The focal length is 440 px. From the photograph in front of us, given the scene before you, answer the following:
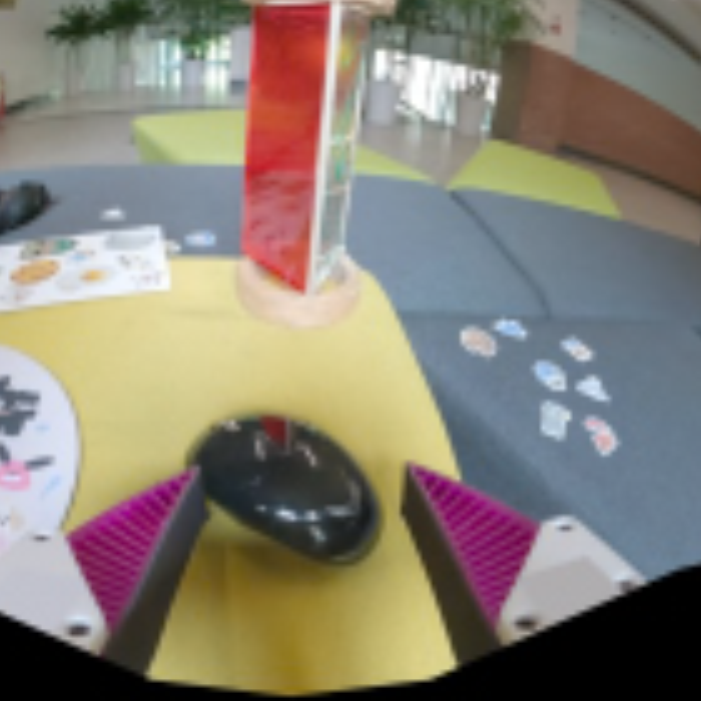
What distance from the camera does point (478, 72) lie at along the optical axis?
407.4 centimetres

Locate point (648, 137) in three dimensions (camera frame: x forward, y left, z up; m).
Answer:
(4.618, -4.492, 2.818)

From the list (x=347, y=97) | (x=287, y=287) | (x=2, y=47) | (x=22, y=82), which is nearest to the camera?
(x=347, y=97)

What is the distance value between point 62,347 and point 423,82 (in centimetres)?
525.8

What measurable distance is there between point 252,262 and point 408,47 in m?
5.053

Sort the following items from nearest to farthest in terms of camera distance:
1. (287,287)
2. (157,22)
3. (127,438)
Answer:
(127,438) < (287,287) < (157,22)

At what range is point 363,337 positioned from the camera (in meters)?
0.336

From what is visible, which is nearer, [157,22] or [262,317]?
[262,317]

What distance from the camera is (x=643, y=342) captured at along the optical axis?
0.474m

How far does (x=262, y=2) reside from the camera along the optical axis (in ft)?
0.683

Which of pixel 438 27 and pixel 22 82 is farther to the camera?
pixel 22 82

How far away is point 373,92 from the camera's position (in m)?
3.604

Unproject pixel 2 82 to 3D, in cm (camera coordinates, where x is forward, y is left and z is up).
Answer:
(317.2, 406.4, 310.6)

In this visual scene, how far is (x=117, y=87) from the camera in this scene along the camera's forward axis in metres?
4.691

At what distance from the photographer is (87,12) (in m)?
3.815

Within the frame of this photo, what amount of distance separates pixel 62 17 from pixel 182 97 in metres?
2.719

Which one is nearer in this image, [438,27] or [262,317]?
[262,317]

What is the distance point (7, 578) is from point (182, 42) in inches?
257.08

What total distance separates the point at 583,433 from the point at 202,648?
0.334 meters

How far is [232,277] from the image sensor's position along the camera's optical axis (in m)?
0.369

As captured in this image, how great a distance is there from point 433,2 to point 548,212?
140.19 inches

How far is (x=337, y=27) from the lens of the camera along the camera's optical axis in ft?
0.660

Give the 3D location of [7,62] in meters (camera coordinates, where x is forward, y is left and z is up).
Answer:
(3.194, 4.145, 3.474)
